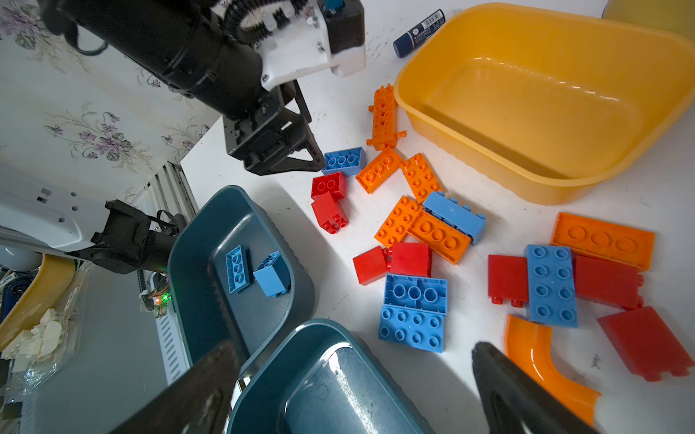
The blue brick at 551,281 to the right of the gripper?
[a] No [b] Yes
[b] Yes

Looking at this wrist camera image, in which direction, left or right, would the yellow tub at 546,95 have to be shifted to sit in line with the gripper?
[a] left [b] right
[a] left

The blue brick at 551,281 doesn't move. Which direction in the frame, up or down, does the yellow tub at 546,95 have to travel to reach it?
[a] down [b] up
[a] down

